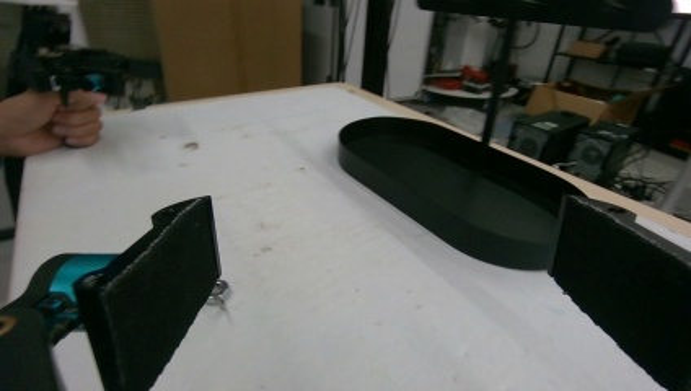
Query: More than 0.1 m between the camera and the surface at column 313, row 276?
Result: yep
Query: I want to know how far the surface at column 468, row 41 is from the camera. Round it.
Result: 304 cm
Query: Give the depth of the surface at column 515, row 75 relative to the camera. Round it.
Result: 342 cm
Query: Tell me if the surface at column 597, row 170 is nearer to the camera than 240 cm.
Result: yep
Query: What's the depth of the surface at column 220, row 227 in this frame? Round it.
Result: 31 cm
